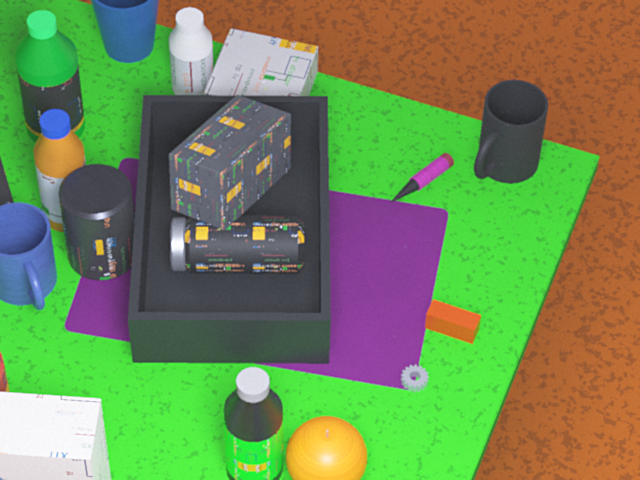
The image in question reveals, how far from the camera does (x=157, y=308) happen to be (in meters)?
1.994

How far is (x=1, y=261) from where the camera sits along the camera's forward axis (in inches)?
76.46

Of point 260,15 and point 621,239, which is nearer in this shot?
point 621,239

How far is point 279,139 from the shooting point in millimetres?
2019

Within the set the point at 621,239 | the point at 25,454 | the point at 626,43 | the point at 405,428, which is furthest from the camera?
the point at 626,43

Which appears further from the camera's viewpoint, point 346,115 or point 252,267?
point 346,115

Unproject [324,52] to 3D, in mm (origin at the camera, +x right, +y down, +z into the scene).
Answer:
(7, -312, 3206)

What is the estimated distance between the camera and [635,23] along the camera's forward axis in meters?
3.261

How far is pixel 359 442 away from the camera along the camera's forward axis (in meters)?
1.832

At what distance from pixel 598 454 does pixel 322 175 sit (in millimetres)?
895

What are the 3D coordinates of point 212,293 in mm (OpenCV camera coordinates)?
(-112, 56, 2008)

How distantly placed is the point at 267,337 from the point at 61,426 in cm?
28.5

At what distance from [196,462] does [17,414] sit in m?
0.232

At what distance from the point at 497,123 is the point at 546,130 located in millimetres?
1079

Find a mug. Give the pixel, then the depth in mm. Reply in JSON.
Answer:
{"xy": [31, 267], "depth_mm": 1938}

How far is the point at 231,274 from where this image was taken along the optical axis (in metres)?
2.023

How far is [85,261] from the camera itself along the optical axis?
1.992 meters

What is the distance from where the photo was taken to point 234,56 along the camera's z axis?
2.163 meters
